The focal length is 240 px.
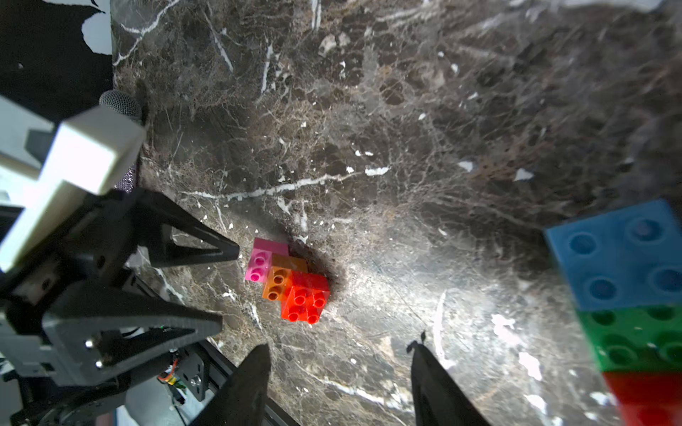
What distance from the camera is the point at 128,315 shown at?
5.07 inches

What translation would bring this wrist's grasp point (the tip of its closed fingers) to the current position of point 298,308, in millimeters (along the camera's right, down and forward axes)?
(-32, 17, 97)

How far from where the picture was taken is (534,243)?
0.130m

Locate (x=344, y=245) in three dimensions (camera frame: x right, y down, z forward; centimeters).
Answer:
(0.6, 2.1, 19.7)

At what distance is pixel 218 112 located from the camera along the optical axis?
0.274 meters

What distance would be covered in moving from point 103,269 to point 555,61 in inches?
10.90

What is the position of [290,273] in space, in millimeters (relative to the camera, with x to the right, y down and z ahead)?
(-39, 42, 196)

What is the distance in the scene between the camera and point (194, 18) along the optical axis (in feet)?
0.932

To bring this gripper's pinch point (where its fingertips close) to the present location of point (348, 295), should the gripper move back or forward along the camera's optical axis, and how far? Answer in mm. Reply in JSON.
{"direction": "forward", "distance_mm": 104}

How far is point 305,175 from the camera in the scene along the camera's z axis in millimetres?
213

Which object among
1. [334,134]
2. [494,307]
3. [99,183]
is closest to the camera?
[99,183]

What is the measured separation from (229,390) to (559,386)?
0.168 metres

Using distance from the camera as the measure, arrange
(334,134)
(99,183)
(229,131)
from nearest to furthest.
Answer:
(99,183)
(334,134)
(229,131)

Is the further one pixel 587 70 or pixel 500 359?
pixel 500 359

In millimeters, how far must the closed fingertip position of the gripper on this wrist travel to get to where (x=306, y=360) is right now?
160

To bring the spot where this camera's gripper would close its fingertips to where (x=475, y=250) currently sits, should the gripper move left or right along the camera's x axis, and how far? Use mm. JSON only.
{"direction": "right", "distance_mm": 84}

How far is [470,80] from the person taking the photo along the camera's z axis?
0.458 feet

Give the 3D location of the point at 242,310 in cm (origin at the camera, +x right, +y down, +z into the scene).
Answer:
(-11.2, 10.0, 28.1)

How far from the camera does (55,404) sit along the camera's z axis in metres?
0.254

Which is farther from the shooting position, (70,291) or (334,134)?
(334,134)

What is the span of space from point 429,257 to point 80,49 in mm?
671

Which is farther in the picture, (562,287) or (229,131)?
(229,131)

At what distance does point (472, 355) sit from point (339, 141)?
16.7 cm

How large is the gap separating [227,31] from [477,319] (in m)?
0.335

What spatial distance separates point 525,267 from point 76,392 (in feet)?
1.483

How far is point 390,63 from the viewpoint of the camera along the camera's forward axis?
0.538 ft

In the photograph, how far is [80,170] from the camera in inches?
4.28
